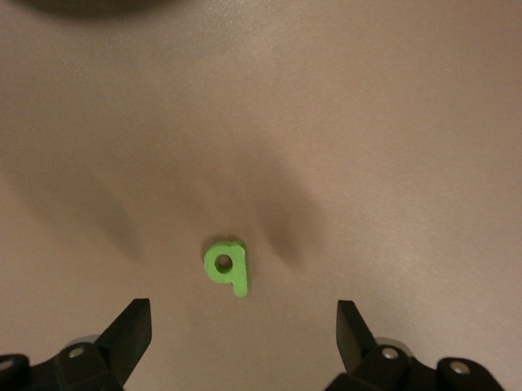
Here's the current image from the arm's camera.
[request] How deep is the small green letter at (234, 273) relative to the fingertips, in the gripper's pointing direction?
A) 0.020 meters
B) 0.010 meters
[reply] A) 0.020 meters
